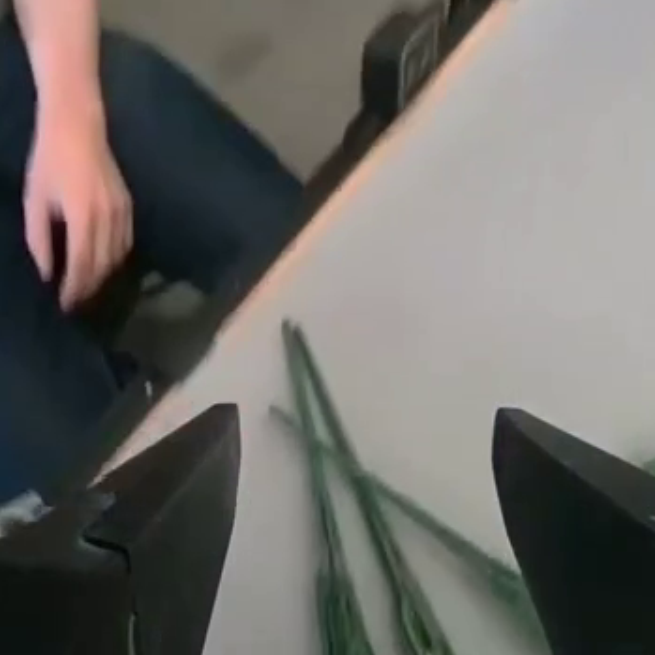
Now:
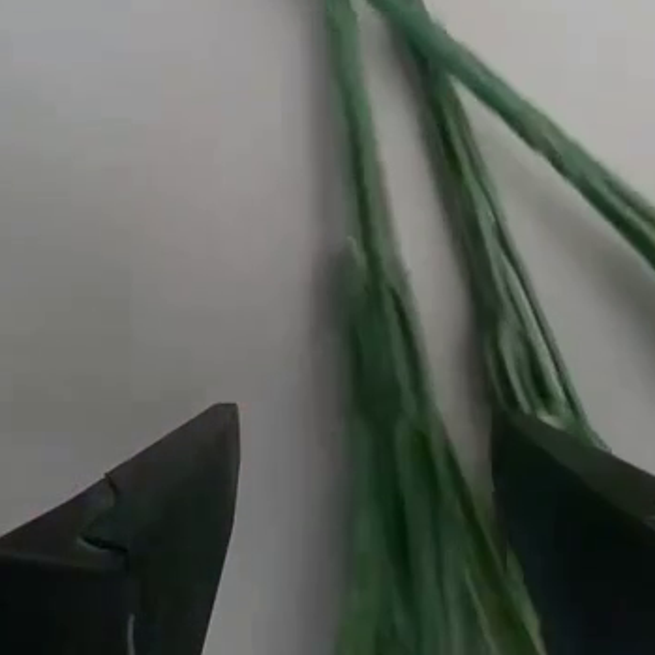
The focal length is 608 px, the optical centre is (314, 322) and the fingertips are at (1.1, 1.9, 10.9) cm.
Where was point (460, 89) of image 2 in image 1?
[380, 498]
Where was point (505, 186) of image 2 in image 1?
[402, 537]
